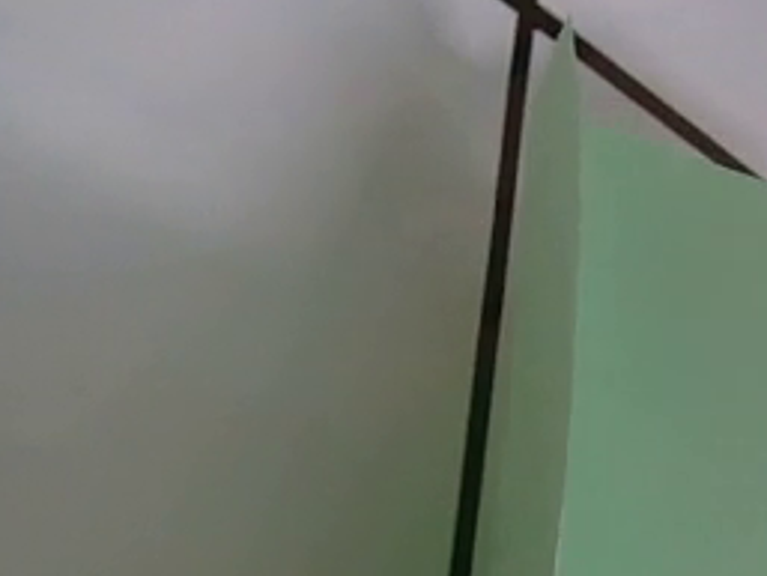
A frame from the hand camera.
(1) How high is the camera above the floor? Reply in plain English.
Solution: The camera is at 0.105 m.
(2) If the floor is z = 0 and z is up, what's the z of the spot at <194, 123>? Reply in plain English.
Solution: It's 0.000 m up.
